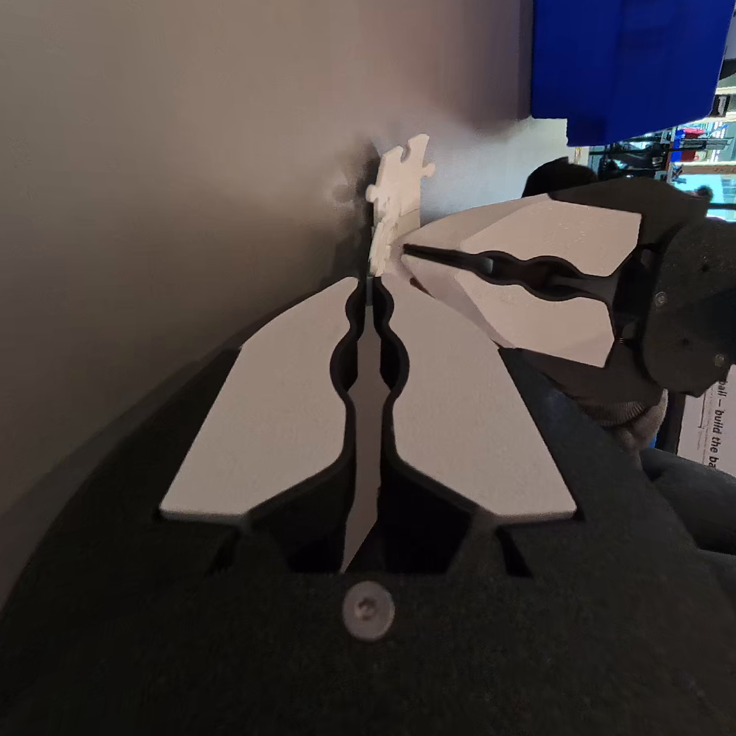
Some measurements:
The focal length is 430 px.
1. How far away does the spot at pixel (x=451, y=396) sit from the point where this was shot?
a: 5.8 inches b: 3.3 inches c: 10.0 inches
b: 3.3 inches
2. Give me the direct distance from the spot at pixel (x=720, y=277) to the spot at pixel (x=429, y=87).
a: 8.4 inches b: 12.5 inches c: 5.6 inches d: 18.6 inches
c: 5.6 inches
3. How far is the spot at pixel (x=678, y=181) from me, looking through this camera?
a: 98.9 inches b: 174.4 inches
b: 174.4 inches
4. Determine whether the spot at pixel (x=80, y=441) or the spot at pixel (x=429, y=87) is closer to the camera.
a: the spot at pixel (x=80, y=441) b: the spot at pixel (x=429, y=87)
a: the spot at pixel (x=80, y=441)
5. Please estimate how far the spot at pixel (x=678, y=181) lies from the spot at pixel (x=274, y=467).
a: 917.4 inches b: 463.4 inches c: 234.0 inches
c: 234.0 inches
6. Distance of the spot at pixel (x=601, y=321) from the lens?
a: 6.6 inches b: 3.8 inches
a: 6.6 inches
